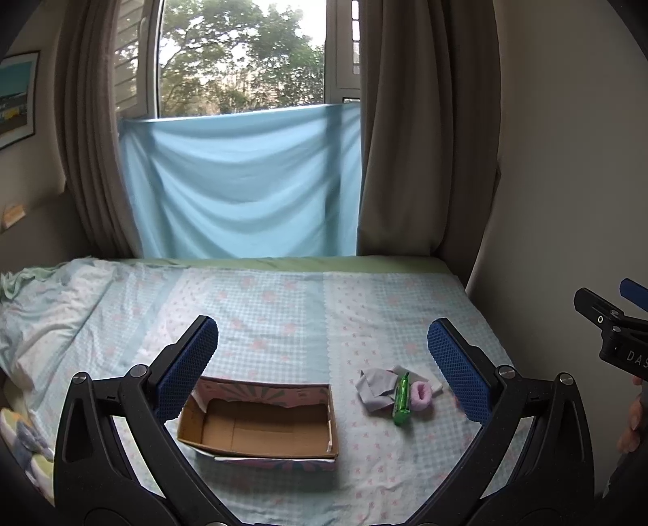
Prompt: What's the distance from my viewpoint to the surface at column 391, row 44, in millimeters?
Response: 626 mm

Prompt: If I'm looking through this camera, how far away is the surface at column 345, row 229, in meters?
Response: 1.237 m

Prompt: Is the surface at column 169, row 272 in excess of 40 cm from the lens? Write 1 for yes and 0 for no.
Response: 1

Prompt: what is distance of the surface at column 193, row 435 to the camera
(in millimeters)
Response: 369 mm

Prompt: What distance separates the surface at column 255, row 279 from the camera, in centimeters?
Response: 91.5 cm

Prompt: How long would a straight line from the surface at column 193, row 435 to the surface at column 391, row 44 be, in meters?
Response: 1.251 m

